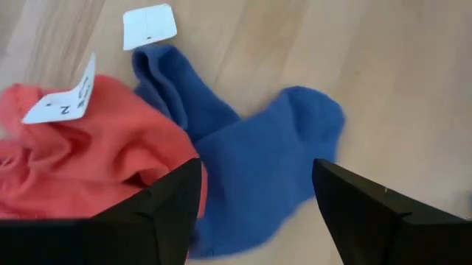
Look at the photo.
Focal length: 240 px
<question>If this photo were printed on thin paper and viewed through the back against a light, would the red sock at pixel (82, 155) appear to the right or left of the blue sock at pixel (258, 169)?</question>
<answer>right</answer>
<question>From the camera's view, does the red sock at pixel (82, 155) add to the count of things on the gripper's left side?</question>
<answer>yes</answer>
